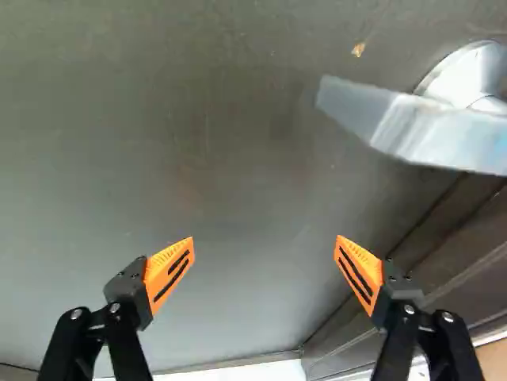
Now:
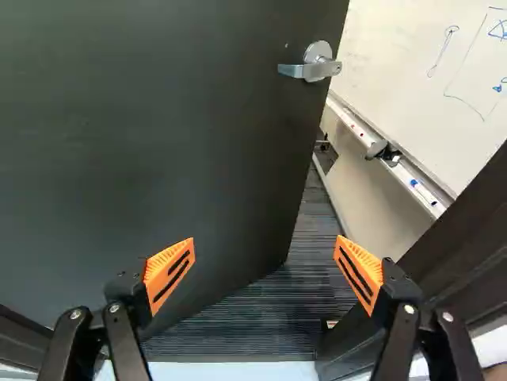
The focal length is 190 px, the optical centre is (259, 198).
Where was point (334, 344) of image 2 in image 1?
[320, 343]
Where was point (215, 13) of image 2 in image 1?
out of view
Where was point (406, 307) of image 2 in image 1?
on the gripper
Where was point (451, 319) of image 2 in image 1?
on the gripper
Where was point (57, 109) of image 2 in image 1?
out of view
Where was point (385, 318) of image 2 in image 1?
on the gripper
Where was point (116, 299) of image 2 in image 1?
on the gripper
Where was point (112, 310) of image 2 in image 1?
on the gripper
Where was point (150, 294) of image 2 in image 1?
on the gripper
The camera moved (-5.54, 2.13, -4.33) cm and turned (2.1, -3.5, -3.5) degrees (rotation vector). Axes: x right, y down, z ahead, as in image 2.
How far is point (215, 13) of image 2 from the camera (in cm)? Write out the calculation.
Match in image 1: out of view, so can't triangulate
Estimated depth ≈ 30.7 cm
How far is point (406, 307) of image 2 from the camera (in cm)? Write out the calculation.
Match in image 1: it moves with the camera, so can't triangulate
Estimated depth ≈ 10.5 cm
